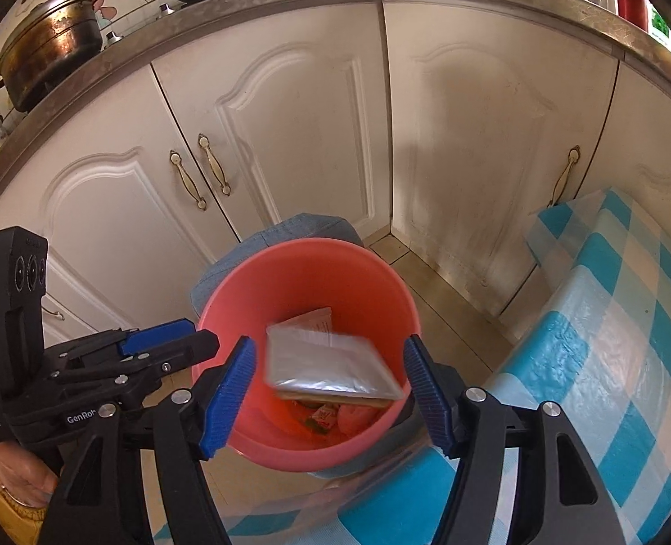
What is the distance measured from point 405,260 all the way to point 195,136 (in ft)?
2.228

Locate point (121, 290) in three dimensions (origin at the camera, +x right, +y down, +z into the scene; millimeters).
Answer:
(-438, 37, 443)

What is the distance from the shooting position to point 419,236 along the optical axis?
0.740 m

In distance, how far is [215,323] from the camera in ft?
0.877

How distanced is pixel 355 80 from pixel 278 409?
59.0 cm

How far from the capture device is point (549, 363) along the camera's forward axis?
0.382ft

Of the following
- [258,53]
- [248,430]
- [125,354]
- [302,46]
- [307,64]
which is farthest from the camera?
[307,64]

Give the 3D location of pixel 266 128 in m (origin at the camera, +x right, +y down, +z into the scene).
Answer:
(-0.118, -0.249, 0.422)

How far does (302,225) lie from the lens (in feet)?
1.156

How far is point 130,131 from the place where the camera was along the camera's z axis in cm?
28.5

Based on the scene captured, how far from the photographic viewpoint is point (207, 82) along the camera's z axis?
0.308 meters

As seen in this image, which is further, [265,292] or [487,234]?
[487,234]

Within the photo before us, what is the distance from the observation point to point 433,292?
773 millimetres

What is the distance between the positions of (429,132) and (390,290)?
0.388 m

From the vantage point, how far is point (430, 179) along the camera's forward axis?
566 millimetres

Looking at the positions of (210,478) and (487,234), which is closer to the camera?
(487,234)

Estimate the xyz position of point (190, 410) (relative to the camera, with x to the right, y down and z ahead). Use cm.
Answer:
(-4.4, 4.2, 6.8)

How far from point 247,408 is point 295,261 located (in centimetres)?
17.9

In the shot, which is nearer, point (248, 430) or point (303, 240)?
point (248, 430)

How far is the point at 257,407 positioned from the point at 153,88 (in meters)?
0.462

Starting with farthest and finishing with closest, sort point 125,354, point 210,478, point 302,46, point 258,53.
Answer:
point 210,478
point 302,46
point 258,53
point 125,354

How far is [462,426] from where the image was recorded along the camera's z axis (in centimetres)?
6.5

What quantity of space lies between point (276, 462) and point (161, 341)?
0.407 feet
